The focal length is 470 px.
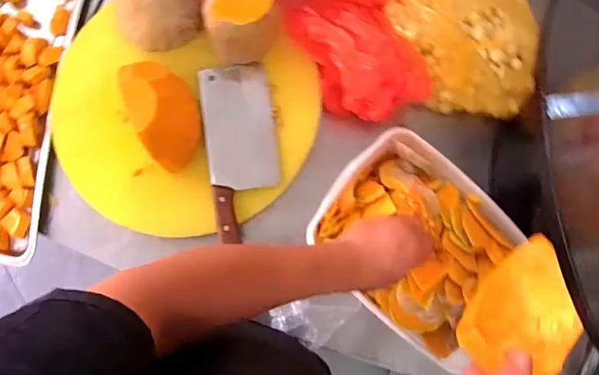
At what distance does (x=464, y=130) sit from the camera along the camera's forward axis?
76.7cm

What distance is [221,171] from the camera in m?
0.660

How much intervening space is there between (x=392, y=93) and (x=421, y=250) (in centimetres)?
23.6

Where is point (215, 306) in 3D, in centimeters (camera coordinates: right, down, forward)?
(-6.6, 9.4, 35.8)

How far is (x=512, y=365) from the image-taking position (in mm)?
452

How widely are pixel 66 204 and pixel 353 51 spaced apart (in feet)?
1.670

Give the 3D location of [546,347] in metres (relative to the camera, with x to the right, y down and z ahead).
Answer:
(0.306, 0.195, 0.493)

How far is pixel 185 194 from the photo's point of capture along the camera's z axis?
65.4 cm

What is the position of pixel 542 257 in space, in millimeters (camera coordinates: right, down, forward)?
(306, 86, 526)

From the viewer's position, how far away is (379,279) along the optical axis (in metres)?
0.501

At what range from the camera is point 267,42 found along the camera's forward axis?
2.248ft

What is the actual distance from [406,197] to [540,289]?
0.218m

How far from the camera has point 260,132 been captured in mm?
673

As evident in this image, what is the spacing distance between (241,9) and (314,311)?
0.433m

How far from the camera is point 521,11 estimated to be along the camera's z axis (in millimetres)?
704

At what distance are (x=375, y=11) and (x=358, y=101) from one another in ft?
0.534

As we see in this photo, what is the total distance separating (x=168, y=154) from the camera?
0.597m
